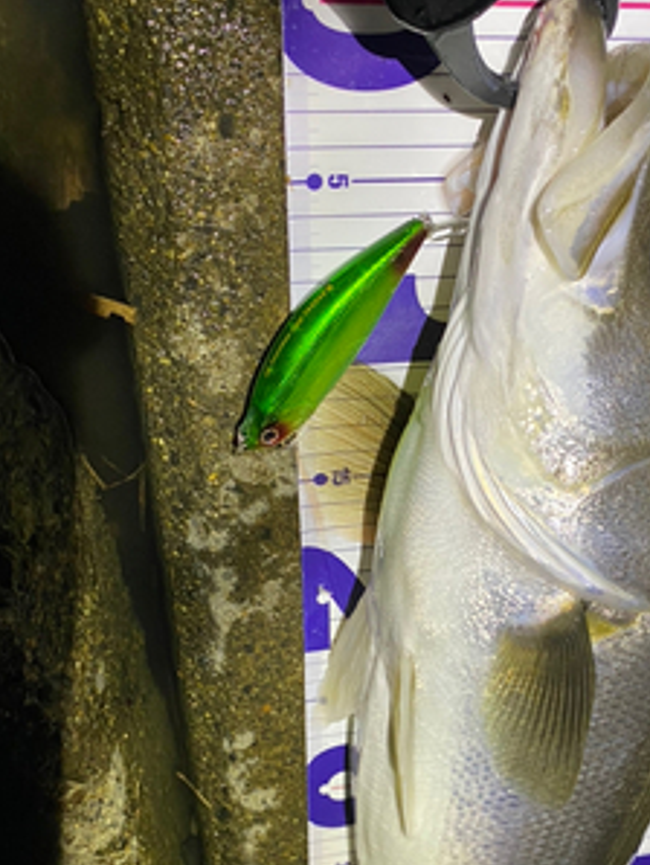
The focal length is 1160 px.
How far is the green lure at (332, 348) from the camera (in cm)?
44.2
